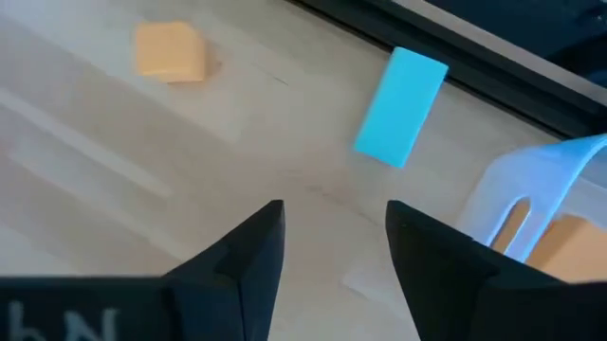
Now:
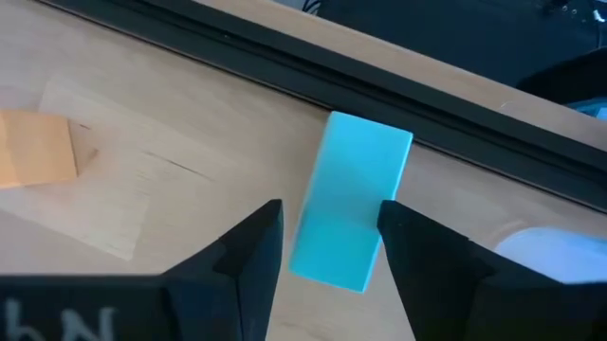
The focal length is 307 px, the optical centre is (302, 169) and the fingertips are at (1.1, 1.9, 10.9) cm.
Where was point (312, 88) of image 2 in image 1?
[381, 31]
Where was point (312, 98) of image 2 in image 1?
[382, 37]
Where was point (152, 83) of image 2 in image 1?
[265, 19]
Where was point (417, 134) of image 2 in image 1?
[451, 69]
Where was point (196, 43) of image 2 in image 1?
out of view
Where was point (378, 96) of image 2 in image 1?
[427, 41]
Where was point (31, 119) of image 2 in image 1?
[181, 30]
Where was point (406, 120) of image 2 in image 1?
[444, 57]
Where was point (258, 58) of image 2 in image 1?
[346, 6]
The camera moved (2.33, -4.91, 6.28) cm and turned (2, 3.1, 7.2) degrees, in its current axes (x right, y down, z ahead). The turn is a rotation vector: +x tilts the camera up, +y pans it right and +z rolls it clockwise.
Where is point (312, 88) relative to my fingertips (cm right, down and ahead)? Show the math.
In image 1: (381, 31)
Lens distortion: small
Without the rotation = (381, 31) rotated by (-2, -3.1, -7.2) degrees = (346, 38)
Shift in y = 38 - 88 = -50 px
Pixels from centre = 38 - 169 = -131 px
Depth = (focal length * move down - pixels from centre * move ahead) / shift = (307 * (-4.91) - (-131) * 6.28) / (-50) = (-1507.37 - (-822.68)) / (-50) = -684.69 / (-50) = 13.7 cm
Right of the camera = (x - centre x) * depth / focal length = (312 - 302) * 13.7 / 307 = 0.4 cm
Down from the camera = (y - centre y) * depth / focal length = (88 - 169) * 13.7 / 307 = -3.6 cm
Offset = (right, down, depth) - fingertips = (0.4, -3.6, 13.7) - (1.1, 1.9, 10.9) = (-0.7, -5.5, 2.8) cm
Is that point where the fingertips would close? no
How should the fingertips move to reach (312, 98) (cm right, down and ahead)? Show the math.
In image 1: (382, 37)
Lens distortion: small
Without the rotation = (382, 37) rotated by (-2, -3.1, -7.2) degrees = (348, 43)
Shift in y = 43 - 98 = -55 px
Pixels from centre = 43 - 169 = -126 px
Depth = (focal length * move down - pixels from centre * move ahead) / shift = (307 * (-4.91) - (-126) * 6.28) / (-55) = (-1507.37 - (-791.28)) / (-55) = -716.09 / (-55) = 13.0 cm
Right of the camera = (x - centre x) * depth / focal length = (312 - 302) * 13.0 / 307 = 0.4 cm
Down from the camera = (y - centre y) * depth / focal length = (98 - 169) * 13.0 / 307 = -3.0 cm
Offset = (right, down, depth) - fingertips = (0.4, -3.0, 13.0) - (1.1, 1.9, 10.9) = (-0.7, -4.9, 2.1) cm
Is that point where the fingertips would close? no
